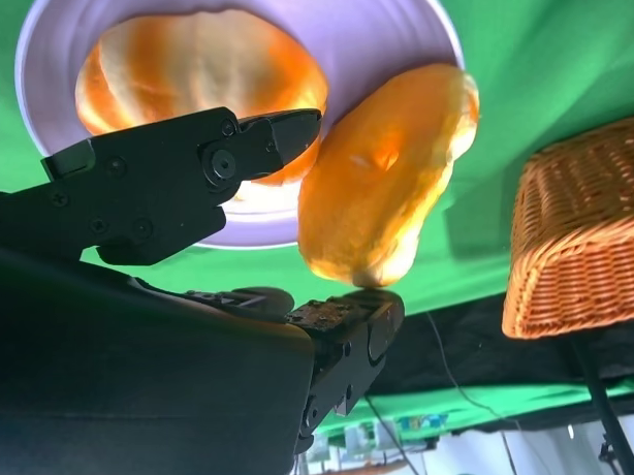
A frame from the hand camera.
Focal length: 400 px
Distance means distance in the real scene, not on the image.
The estimated distance from the spot at pixel (230,263) to the spot at pixel (163,268) is five centimetres.
As far as I can tell, the spot at pixel (107,20) is fifteen centimetres from the camera.
The spot at pixel (378,403) lies at a distance from the spot at pixel (107,20) of about seventy-six centimetres.
Of the spot at pixel (163,268) and the spot at pixel (279,53), the lower depth value goes to the spot at pixel (279,53).
The spot at pixel (407,377) appears at a camera distance of seventy-seven centimetres.
Comparing how far the spot at pixel (378,403) and the spot at pixel (230,263) are from the camera, the farther is the spot at pixel (378,403).
